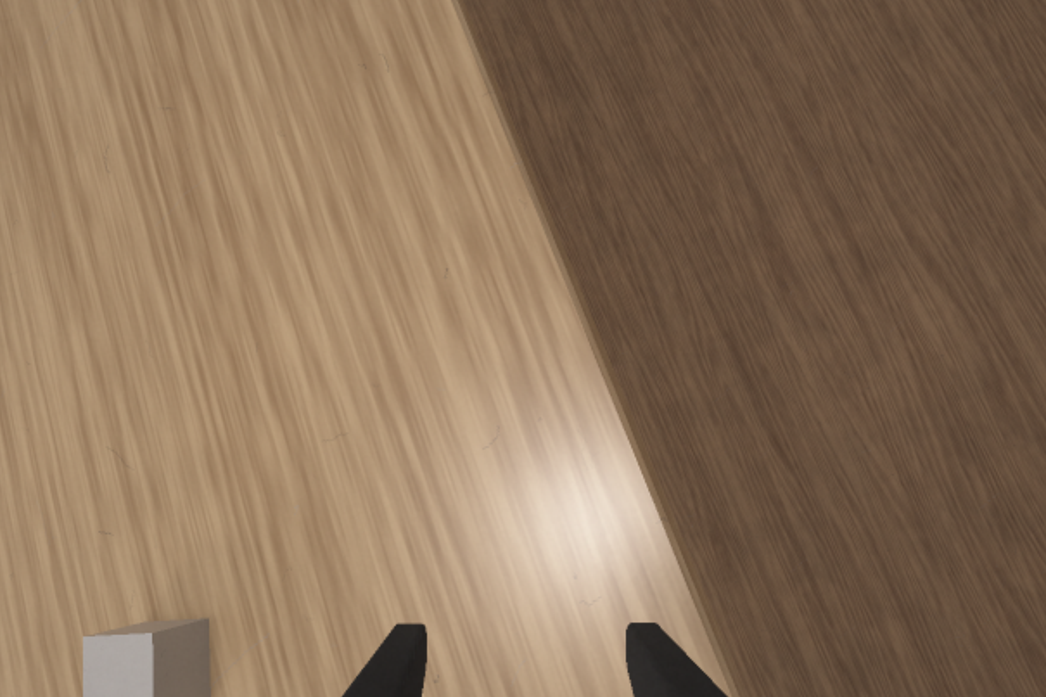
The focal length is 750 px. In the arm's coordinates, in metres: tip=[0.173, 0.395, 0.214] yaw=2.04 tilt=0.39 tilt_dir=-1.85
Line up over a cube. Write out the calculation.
Cube: at (146, 671)
Where the gripper would land: (617, 572)
Gap right in the image ≈ -0.158 m
Gap up in the image ≈ -0.034 m
Image right, in the arm's axes = (cos(yaw), sin(yaw)) = (cos(2.04), sin(2.04)) = (-0.452, 0.892)
Image up, in the arm's axes = (-sin(yaw), cos(yaw)) = (-0.892, -0.452)
Move = gap right × image right + gap up × image up = -0.158 × (-0.452, 0.892) + (-0.034) × (-0.892, -0.452) = (0.102, -0.126) m
New position = tip + move = (0.173, 0.395) + (0.102, -0.126) = (0.275, 0.269) m
Distance to move = √(0.102² + (-0.126)²) = 0.162 m
Lined up before moving (within 0.02 m)? 0.162 ≥ 0.02, so no
